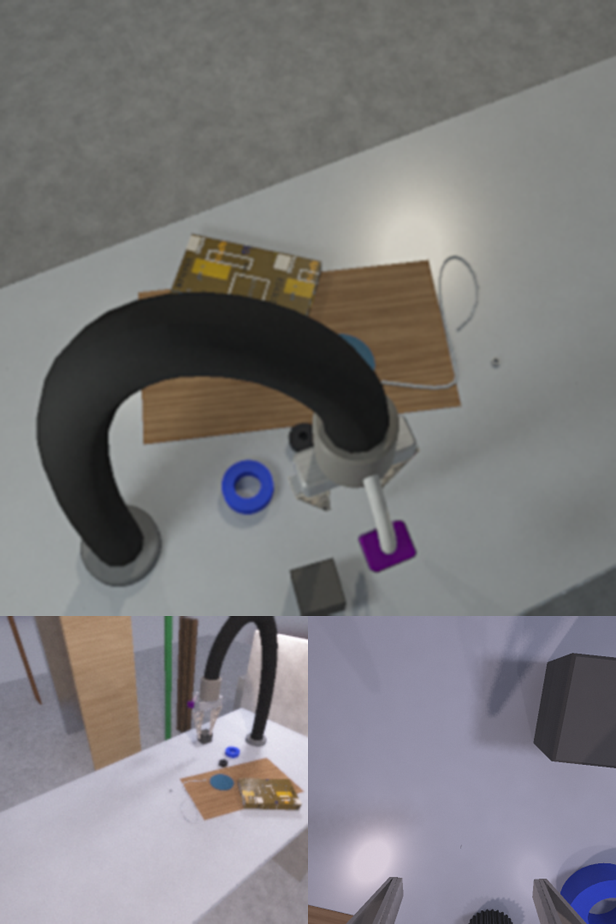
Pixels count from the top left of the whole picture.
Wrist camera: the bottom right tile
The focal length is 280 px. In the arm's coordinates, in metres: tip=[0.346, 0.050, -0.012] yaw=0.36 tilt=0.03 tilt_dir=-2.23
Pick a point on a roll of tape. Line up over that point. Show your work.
Roll of tape: at (608, 886)
Going straight down, the gripper lands at: (472, 803)
Gap right in the picture ~ 0.094 m
Gap up in the picture ~ -0.049 m
Picture right, in the arm's axes = (cos(yaw), sin(yaw)) = (cos(0.36), sin(0.36)) = (0.936, 0.352)
Picture up, in the arm's axes = (-sin(yaw), cos(yaw)) = (-0.352, 0.936)
Move = gap right * picture right + gap up * picture up = 0.094 * (0.936, 0.352) + (-0.049) * (-0.352, 0.936) = (0.105, -0.013) m
Goal = tip + move = (0.346, 0.050) + (0.105, -0.013) = (0.451, 0.037) m
Distance to move = sqrt(0.105**2 + (-0.013)**2) = 0.106 m
Already lined up (within 0.02 m)? 0.106 >= 0.02, so no
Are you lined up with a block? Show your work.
Block: at (605, 710)
Going straight down, the gripper lands at: (472, 803)
Gap right in the picture ~ 0.060 m
Gap up in the picture ~ 0.069 m
Picture right, in the arm's axes = (cos(yaw), sin(yaw)) = (cos(0.36), sin(0.36)) = (0.936, 0.352)
Picture up, in the arm's axes = (-sin(yaw), cos(yaw)) = (-0.352, 0.936)
Move = gap right * picture right + gap up * picture up = 0.060 * (0.936, 0.352) + 0.069 * (-0.352, 0.936) = (0.032, 0.086) m
Goal = tip + move = (0.346, 0.050) + (0.032, 0.086) = (0.378, 0.136) m
Distance to move = sqrt(0.032**2 + 0.086**2) = 0.092 m
Lined up (within 0.02 m)? 0.092 >= 0.02, so no
